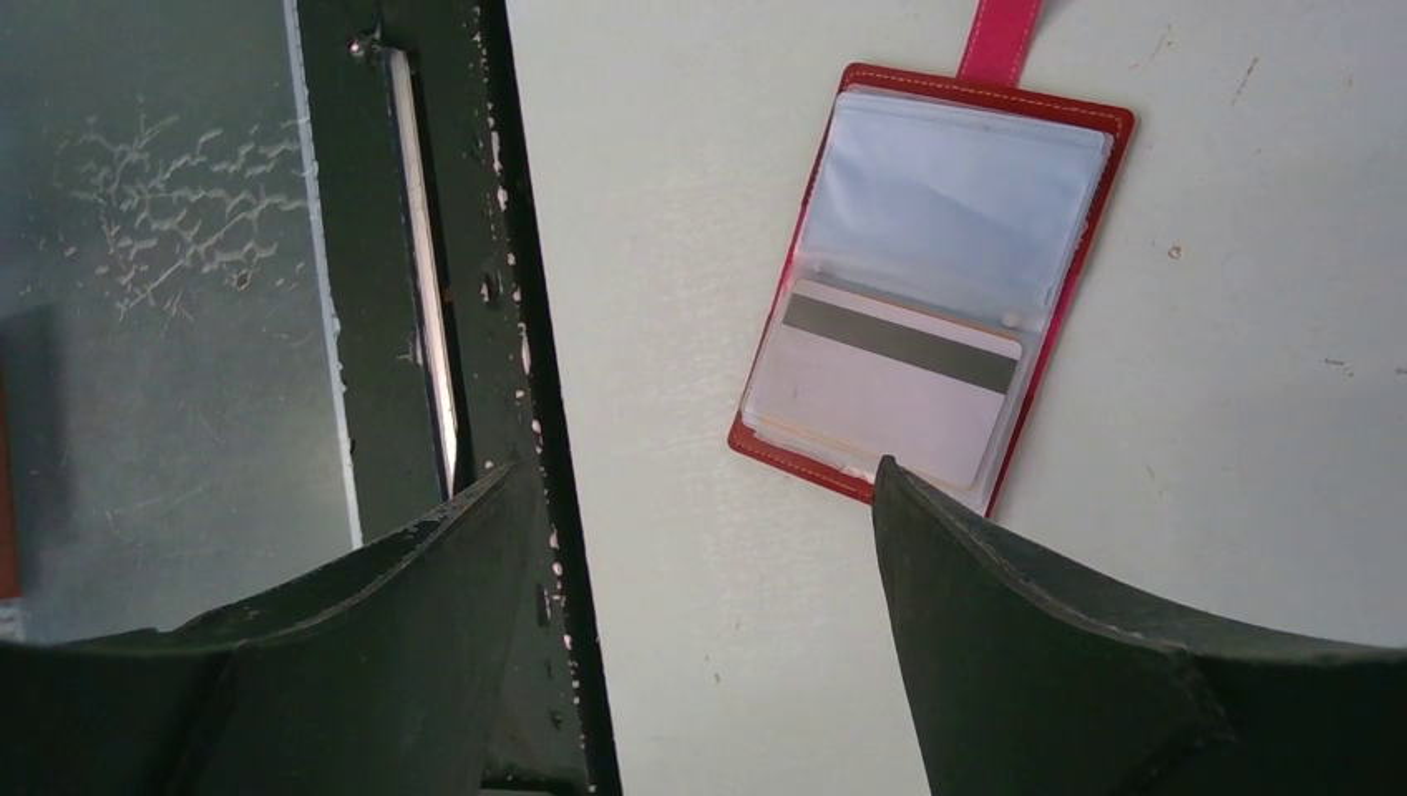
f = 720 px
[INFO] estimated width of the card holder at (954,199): 4 inches
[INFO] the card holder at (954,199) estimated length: 6 inches
